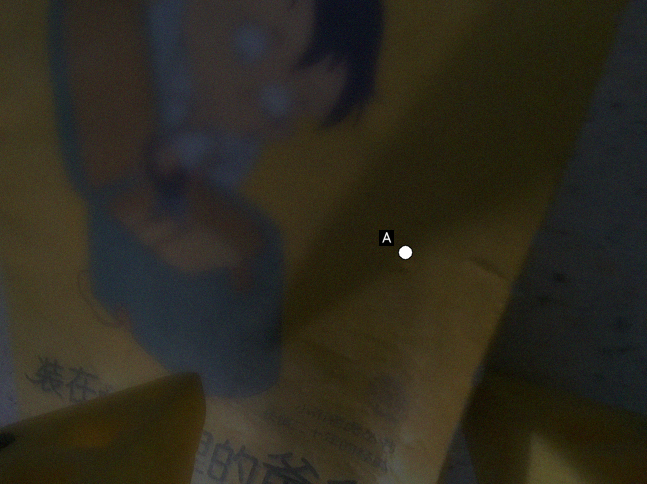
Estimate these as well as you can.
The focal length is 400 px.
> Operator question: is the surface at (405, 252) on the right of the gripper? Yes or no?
yes
